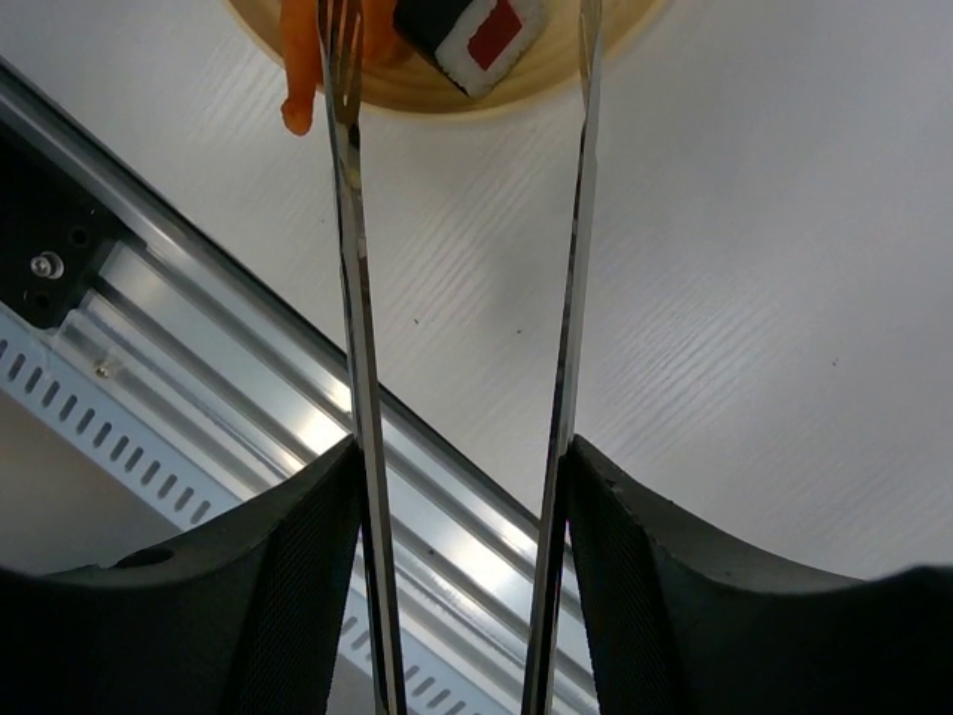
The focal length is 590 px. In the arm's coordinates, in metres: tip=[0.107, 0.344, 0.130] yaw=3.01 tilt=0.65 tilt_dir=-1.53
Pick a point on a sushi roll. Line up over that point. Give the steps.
Sushi roll: at (474, 40)
Going straight down, the gripper lands at: (499, 346)
Offset right in the picture ≈ -0.007 m
Offset up in the picture ≈ 0.113 m
Picture right, in the arm's axes = (cos(yaw), sin(yaw)) = (cos(3.01), sin(3.01)) = (-0.991, 0.131)
Picture up, in the arm's axes = (-sin(yaw), cos(yaw)) = (-0.131, -0.991)
Move = offset right × picture right + offset up × picture up = -0.007 × (-0.991, 0.131) + 0.113 × (-0.131, -0.991) = (-0.008, -0.113) m
Goal = tip + move = (0.107, 0.344) + (-0.008, -0.113) = (0.099, 0.231) m
Distance to move = √((-0.008)² + (-0.113)²) = 0.113 m
Lined up before the move (within 0.02 m)? 0.113 ≥ 0.02, so no
